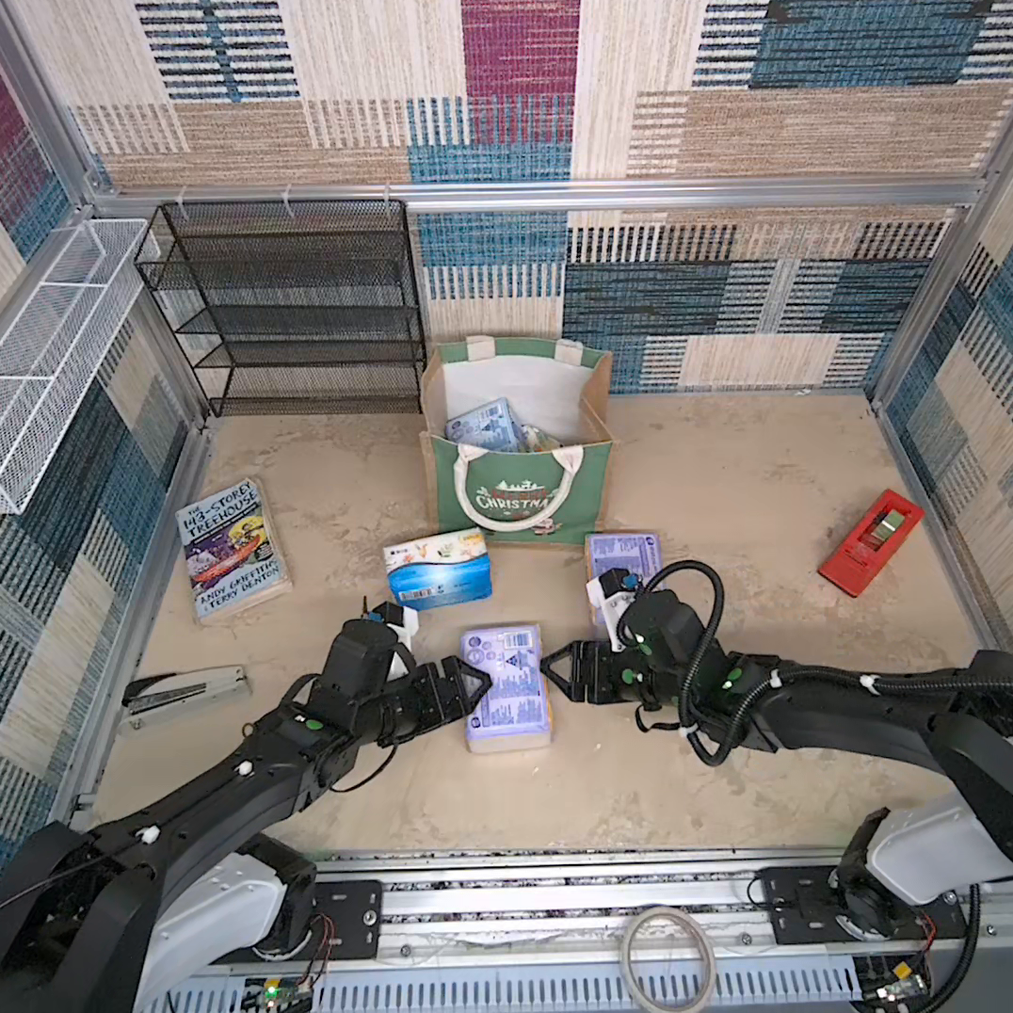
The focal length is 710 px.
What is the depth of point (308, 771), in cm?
60.2
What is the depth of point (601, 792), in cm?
83.7
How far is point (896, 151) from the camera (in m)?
0.936
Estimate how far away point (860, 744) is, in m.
0.557
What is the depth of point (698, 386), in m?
1.270
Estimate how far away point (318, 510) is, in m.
1.086
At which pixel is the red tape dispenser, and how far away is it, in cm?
(882, 529), 97.9 cm
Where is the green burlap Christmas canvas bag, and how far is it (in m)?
(517, 438), 1.002 m
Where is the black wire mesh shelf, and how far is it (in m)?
(273, 301), 1.117 m
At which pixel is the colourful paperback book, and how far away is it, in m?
(234, 560), 1.007 m
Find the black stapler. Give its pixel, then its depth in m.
(193, 695), 0.883 m
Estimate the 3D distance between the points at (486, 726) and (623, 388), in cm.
66.5
